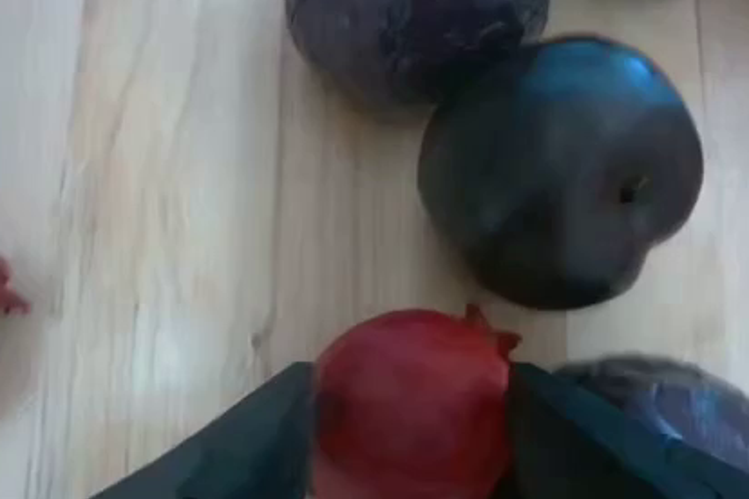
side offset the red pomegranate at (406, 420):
0.3 cm to the left.
